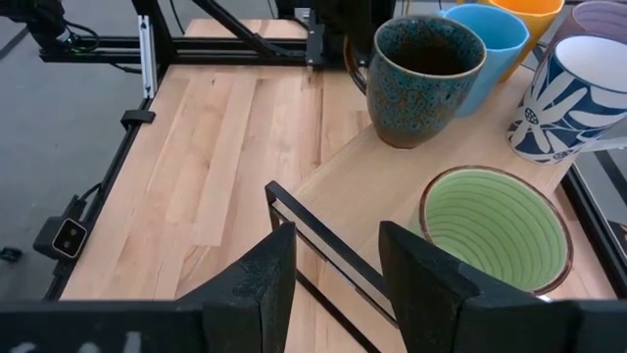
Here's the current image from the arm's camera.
From the wrist camera view, how far is the green mug located at <486, 217> from the fingertips?
A) 16.5 cm
B) 6.9 cm
C) 10.7 cm
A) 16.5 cm
How far should you strafe to line up with the light blue mug located at <495, 25>?
A) 19.9 cm to the right
B) 19.9 cm to the left
A) 19.9 cm to the right
Check the distance from my fingertips to the patterned mug located at <573, 104>.
A) 29.1 cm
B) 13.4 cm
C) 6.2 cm
D) 63.1 cm
A) 29.1 cm
